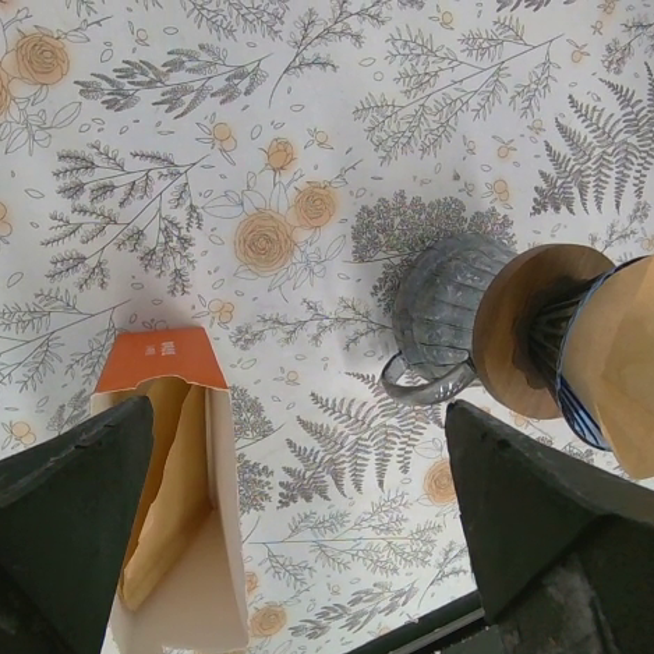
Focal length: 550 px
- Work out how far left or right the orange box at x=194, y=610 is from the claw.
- Left: 2.1 inches.
